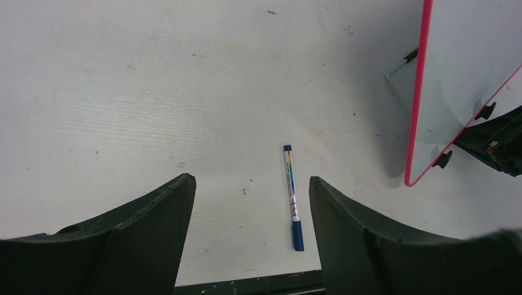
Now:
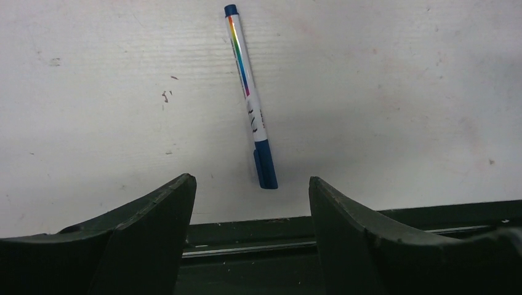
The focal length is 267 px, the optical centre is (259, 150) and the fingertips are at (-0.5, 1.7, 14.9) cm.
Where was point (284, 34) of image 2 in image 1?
[310, 161]
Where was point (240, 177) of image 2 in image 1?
[281, 244]
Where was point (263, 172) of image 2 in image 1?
[295, 240]
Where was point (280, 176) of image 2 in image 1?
[304, 243]
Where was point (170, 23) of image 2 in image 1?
[253, 149]
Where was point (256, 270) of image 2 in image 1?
out of view
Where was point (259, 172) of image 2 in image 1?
[293, 240]
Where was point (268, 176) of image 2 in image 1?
[297, 243]
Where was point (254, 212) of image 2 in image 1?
[286, 268]
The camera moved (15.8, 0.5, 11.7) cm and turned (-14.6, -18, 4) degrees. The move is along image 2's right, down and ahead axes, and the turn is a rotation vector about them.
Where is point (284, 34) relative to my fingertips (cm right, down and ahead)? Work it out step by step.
Same point in image 1: (310, 161)
Lens distortion: small
With the camera's turn undone = (310, 161) rotated by (14.6, 18, -4) degrees = (407, 81)
Shift in x = 407 - 284 = 123 px
Pixels from centre = 407 - 259 = 148 px
Depth = (focal length * move right - pixels from centre * move ahead) / shift = (267 * 15.8 - 148 * 11.7) / 123 = (4218.6 - 1731.6) / 123 = 2487 / 123 = 20.2 cm
Right of the camera = (x - centre x) * depth / focal length = (284 - 259) * 20.2 / 267 = 1.9 cm
Down from the camera = (y - centre y) * depth / focal length = (34 - 150) * 20.2 / 267 = -8.8 cm
Offset = (right, down, depth) - fingertips = (1.9, -8.8, 20.2) - (-0.5, 1.7, 14.9) = (2.4, -10.5, 5.3) cm
If I closed now, would that point be between the fingertips? no
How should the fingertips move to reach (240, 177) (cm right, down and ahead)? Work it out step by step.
Same point in image 1: (281, 244)
Lens distortion: small
With the camera's turn undone = (281, 244) rotated by (14.6, 18, -4) degrees = (372, 172)
Shift in x = 372 - 240 = 132 px
Pixels from centre = 372 - 259 = 113 px
Depth = (focal length * move right - pixels from centre * move ahead) / shift = (267 * 15.8 - 113 * 11.7) / 132 = (4218.6 - 1322.1) / 132 = 2896.5 / 132 = 21.9 cm
Right of the camera = (x - centre x) * depth / focal length = (240 - 259) * 21.9 / 267 = -1.6 cm
Down from the camera = (y - centre y) * depth / focal length = (177 - 150) * 21.9 / 267 = 2.2 cm
Offset = (right, down, depth) - fingertips = (-1.6, 2.2, 21.9) - (-0.5, 1.7, 14.9) = (-1.1, 0.5, 7.0) cm
If I closed now, would that point be between the fingertips? no
